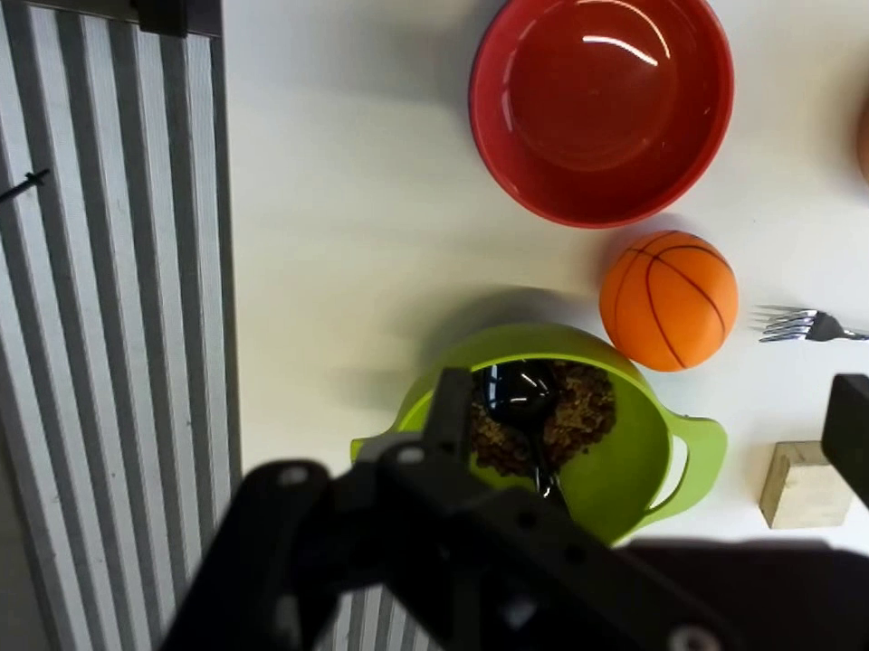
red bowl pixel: x=597, y=100
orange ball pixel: x=670, y=301
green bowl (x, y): x=625, y=461
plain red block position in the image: no plain red block in view
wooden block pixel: x=801, y=492
